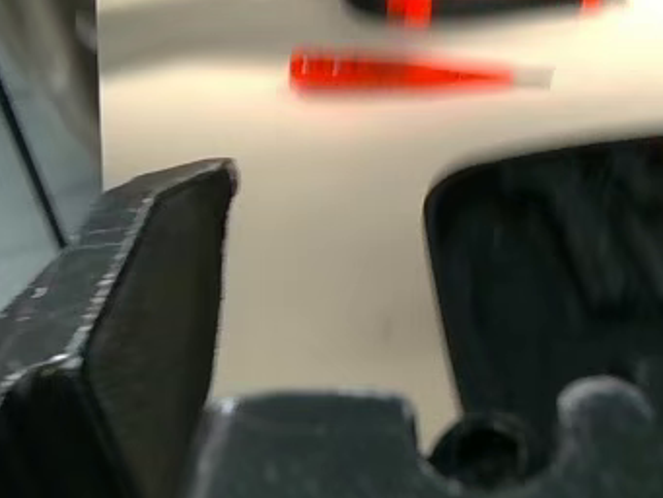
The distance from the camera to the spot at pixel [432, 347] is 25.8 cm.
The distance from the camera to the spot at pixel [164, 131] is 33.7 cm.
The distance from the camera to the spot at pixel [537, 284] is 26.1 cm.
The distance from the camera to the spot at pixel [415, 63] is 35.1 cm.
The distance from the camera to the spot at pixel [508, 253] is 26.9 cm.
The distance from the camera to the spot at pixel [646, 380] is 22.7 cm.
